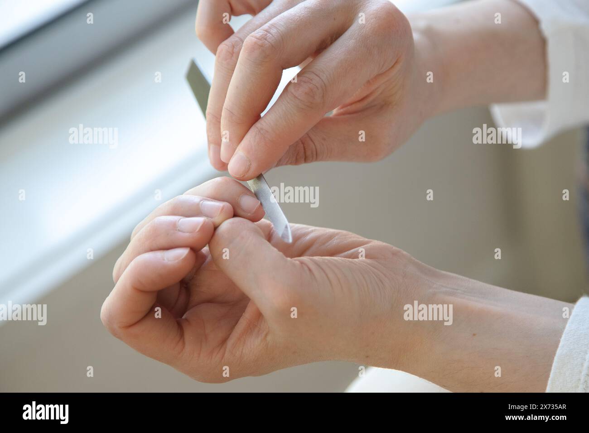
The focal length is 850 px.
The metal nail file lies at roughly 17.3 inches from the camera.
